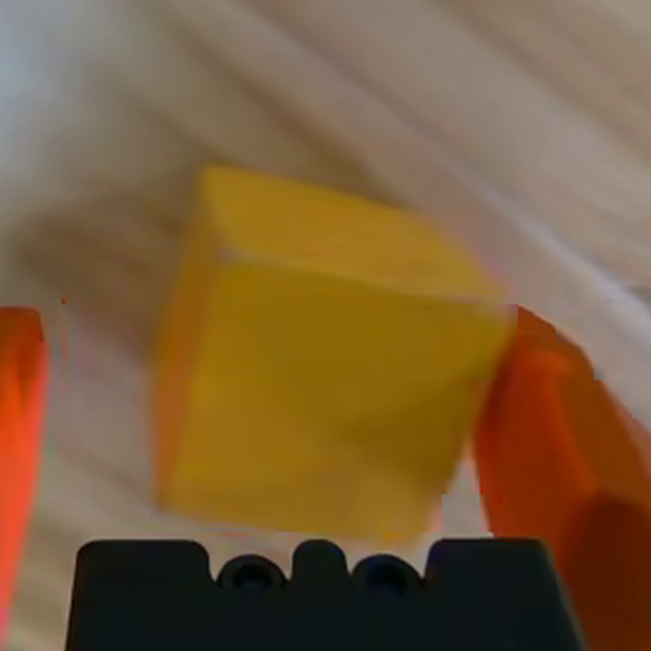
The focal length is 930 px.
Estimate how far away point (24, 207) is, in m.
0.147
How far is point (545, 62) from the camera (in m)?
0.147
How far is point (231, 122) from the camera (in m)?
0.145
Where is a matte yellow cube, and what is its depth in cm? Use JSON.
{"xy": [333, 336], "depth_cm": 11.8}
